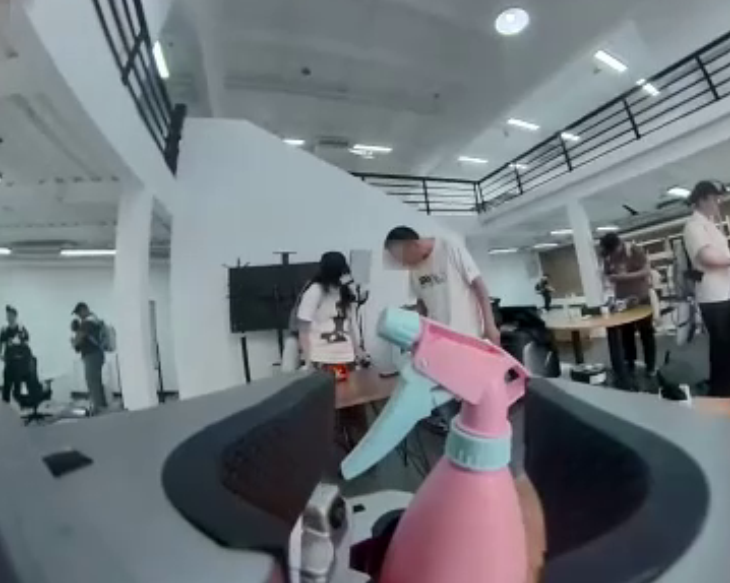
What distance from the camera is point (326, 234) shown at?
3423 millimetres

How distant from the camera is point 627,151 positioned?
8.946ft

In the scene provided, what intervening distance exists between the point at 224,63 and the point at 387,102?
9.309 ft

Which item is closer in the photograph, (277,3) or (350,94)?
(277,3)

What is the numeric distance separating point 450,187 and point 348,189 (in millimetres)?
3090

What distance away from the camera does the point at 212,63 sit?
3.58 m

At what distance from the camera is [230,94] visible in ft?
14.90

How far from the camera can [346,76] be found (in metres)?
4.28

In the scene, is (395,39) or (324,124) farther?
(324,124)

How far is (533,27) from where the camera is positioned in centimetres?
291.7

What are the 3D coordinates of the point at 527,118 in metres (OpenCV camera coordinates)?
(2.977, -3.177, 4.567)

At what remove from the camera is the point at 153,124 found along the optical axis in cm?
264.7

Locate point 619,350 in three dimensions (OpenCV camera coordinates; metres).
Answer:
(2.326, 0.671, 2.316)

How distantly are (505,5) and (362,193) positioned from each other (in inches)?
131.39

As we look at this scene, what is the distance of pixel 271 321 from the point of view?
3141 millimetres

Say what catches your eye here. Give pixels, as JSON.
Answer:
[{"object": "bottle", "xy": [460, 555]}]

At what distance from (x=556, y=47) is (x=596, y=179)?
7.281 feet

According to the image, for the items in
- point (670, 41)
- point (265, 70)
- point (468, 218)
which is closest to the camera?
point (670, 41)
